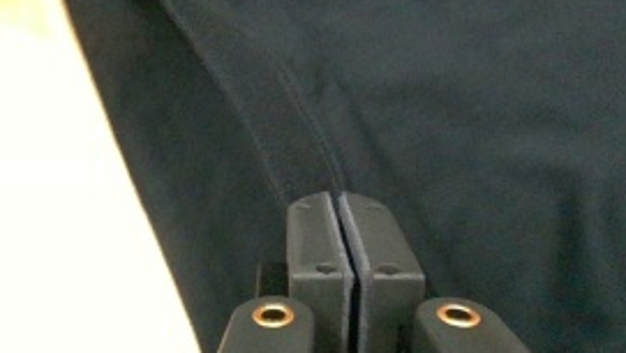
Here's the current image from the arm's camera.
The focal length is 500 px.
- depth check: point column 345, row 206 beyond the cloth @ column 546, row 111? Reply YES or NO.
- NO
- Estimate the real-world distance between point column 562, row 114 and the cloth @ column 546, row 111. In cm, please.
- ~0.7 cm
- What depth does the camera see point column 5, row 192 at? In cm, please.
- ~20.8 cm
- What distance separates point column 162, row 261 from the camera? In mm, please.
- ~189 mm
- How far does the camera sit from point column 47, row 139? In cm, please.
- ~22.3 cm
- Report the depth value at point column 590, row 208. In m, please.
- ~0.193 m
